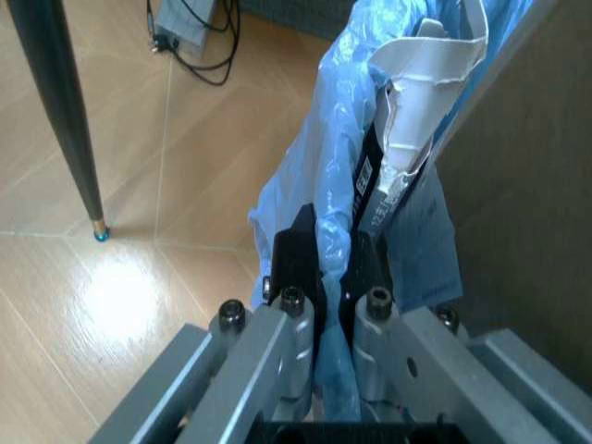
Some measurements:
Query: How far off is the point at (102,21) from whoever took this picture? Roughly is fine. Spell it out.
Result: Eighty-four centimetres.
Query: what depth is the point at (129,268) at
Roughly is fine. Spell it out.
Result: Seventy-four centimetres.
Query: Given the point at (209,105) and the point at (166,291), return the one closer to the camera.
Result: The point at (166,291).
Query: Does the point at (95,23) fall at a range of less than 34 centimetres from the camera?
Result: Nope.
